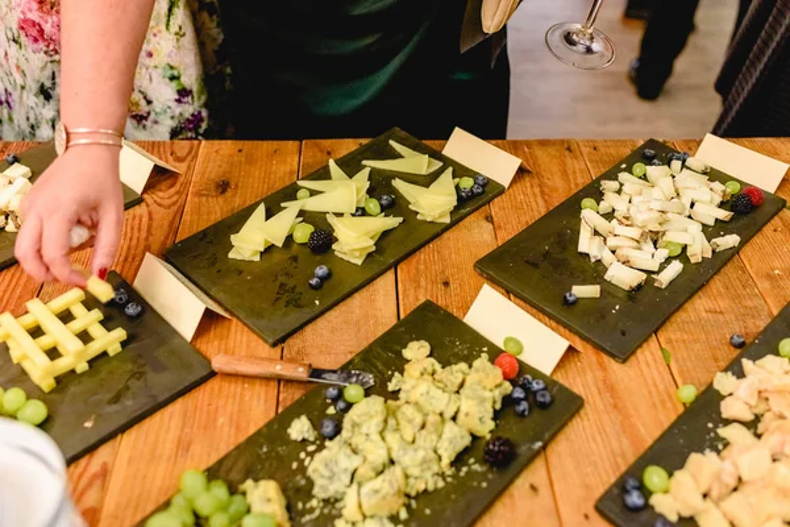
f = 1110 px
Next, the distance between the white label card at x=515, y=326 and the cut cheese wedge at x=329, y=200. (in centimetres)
Around 25.1 centimeters
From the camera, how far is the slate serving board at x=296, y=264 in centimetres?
Around 108.5 centimeters
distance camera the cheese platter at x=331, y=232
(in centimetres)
Around 111.7 centimeters
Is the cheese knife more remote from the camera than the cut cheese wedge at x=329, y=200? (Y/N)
N
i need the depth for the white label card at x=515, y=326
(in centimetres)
Around 101.5 centimeters
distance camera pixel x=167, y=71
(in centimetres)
Around 122.8 centimeters
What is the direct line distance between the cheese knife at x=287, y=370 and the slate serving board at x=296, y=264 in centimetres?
Around 15.0 centimeters
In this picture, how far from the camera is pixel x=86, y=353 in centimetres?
Around 96.7 centimeters
